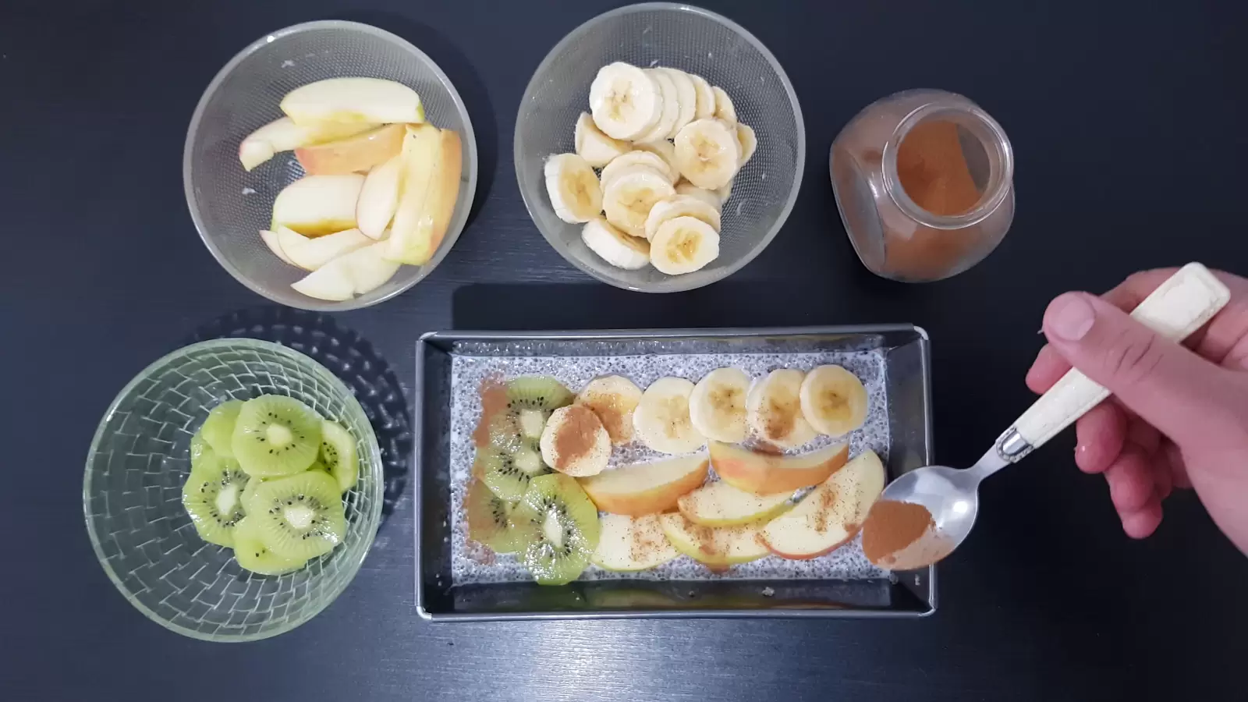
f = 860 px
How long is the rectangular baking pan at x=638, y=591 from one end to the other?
around 24.8cm
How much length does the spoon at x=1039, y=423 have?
around 18.4cm
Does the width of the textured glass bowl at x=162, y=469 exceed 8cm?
yes
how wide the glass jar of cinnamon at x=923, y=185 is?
around 8.4cm
